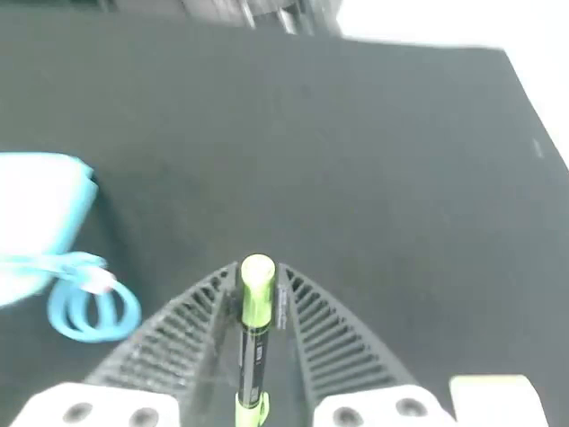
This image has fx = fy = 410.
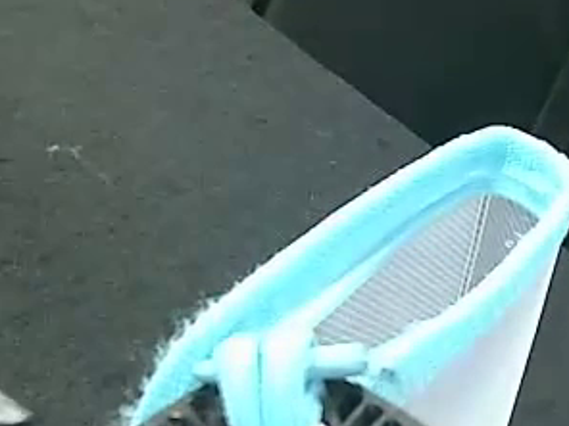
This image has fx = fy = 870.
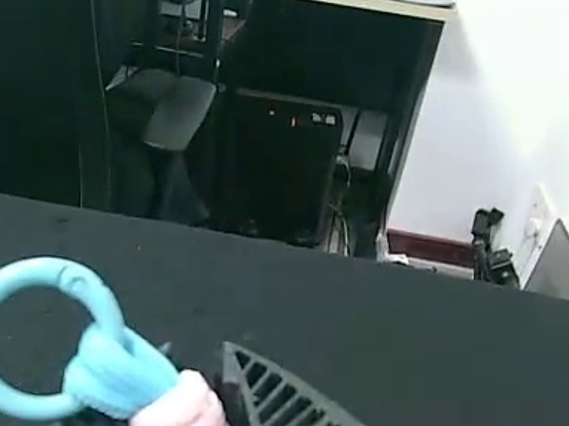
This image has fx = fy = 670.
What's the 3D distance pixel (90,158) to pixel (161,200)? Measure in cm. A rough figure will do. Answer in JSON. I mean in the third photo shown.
{"answer_cm": 28}
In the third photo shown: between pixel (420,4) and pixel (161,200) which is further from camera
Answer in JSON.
{"answer": "pixel (420,4)"}
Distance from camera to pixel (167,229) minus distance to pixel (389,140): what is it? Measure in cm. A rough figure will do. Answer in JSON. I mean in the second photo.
{"answer_cm": -9}
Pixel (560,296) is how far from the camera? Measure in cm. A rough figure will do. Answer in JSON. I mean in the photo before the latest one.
{"answer_cm": 46}
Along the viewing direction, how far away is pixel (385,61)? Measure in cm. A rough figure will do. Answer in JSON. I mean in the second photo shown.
{"answer_cm": 82}
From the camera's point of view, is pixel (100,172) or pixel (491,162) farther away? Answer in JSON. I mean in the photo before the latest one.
{"answer": "pixel (100,172)"}
